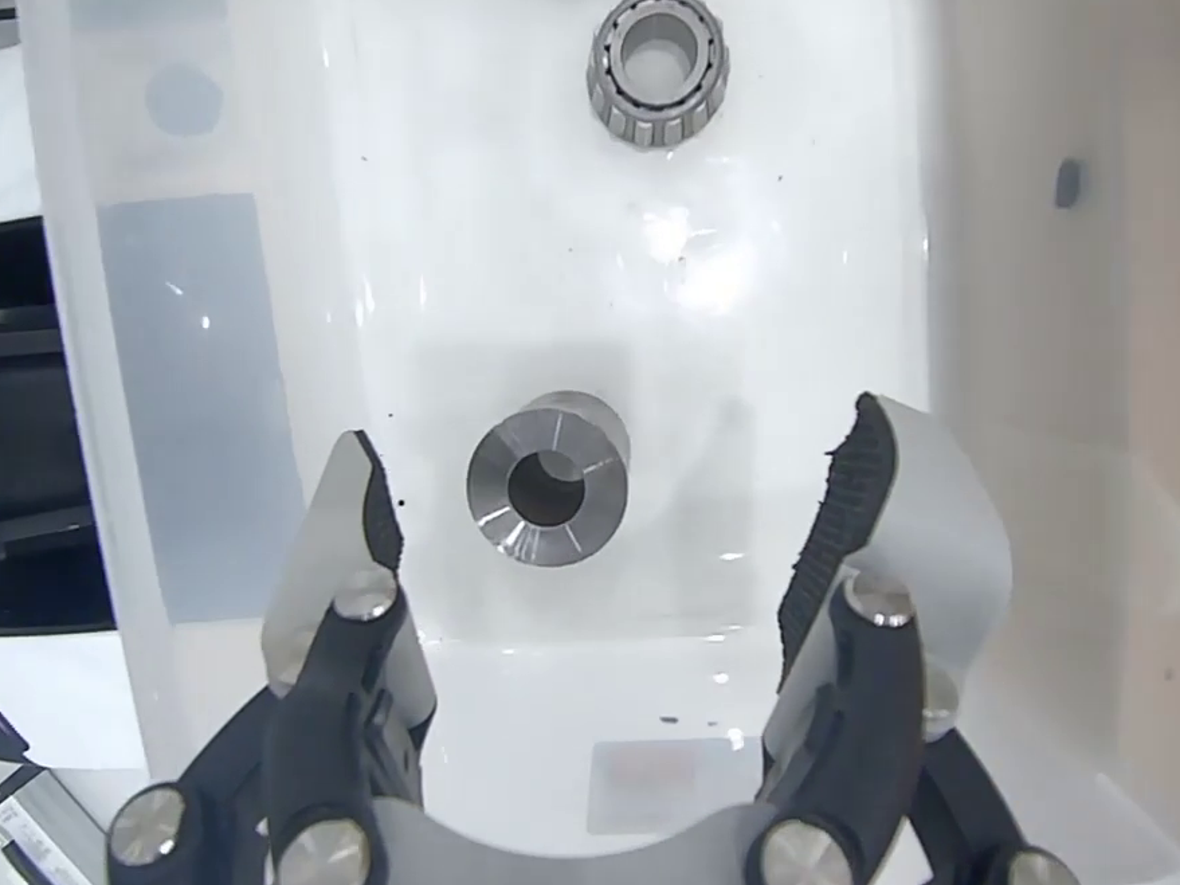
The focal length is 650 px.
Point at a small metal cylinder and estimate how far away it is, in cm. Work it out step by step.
Pixel: (547, 478)
Edges: (467, 478), (627, 478)
Span in the image = 627 - 467 = 160 px
Actual span ≈ 3.8 cm
Distance from the camera = focal length * actual span / span in the image = 650 * 3.8 / 160 = 15.4 cm
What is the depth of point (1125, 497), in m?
0.120
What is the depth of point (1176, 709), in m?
0.110
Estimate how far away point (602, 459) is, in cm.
14.6
